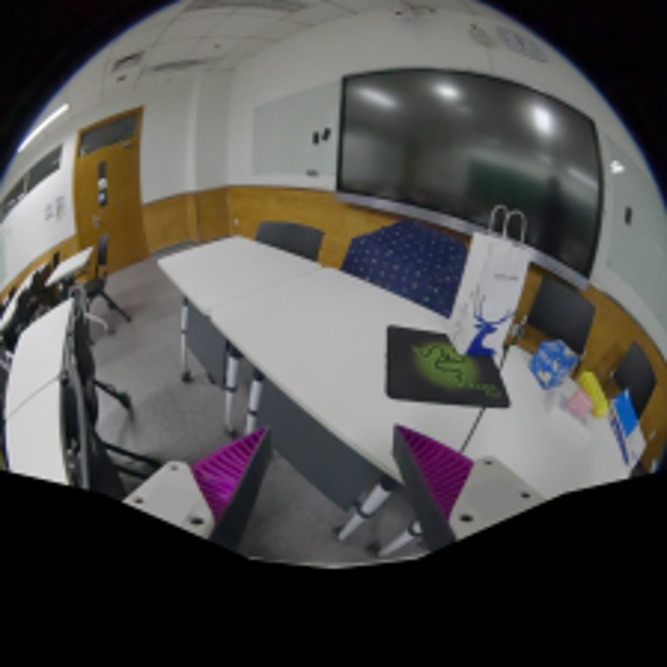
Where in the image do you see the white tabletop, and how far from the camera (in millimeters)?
(299, 329), 661 millimeters

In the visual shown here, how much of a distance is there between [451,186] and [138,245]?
3.88m

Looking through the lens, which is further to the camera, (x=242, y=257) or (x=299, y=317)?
(x=242, y=257)

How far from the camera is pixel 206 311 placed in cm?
71.5

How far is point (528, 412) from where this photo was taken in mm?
446

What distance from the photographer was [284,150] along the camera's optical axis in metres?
2.13

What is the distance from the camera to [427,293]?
1.15 m

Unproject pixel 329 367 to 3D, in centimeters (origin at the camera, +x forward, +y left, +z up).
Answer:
(55.4, 1.0, -7.5)

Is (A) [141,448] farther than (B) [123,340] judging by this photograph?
No

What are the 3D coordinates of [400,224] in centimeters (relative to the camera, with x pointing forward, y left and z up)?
(134.1, -37.3, 60.3)

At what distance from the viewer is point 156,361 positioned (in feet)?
5.22

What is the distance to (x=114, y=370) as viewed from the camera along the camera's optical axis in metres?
1.44

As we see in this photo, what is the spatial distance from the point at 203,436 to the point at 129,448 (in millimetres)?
512

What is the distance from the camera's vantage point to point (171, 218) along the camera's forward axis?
3017 mm

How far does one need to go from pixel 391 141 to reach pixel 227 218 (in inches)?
110.45

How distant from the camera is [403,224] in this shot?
1.33 m

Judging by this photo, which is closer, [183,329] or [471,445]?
[471,445]

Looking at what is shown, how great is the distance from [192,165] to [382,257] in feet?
10.59
